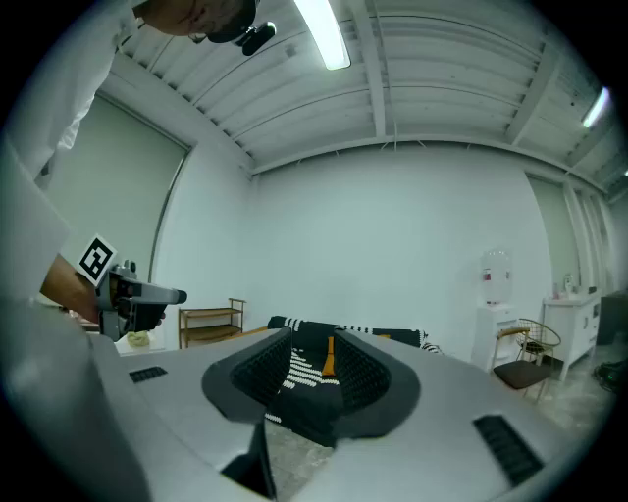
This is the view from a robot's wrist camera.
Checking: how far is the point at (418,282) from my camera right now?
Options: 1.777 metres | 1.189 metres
1.189 metres
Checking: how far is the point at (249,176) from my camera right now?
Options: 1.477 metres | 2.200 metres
2.200 metres
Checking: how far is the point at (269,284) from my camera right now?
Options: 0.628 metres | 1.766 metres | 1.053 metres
1.766 metres
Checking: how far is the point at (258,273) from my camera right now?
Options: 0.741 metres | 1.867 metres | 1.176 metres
1.867 metres
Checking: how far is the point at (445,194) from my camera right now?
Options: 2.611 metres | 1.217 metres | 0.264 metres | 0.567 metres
1.217 metres
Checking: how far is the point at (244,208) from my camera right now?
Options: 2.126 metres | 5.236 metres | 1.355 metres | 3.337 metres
2.126 metres
